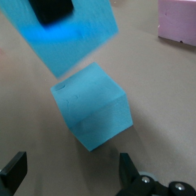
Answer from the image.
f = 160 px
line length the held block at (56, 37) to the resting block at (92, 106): 6 centimeters
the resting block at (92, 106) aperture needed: 6 centimeters
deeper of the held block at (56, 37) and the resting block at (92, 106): the resting block
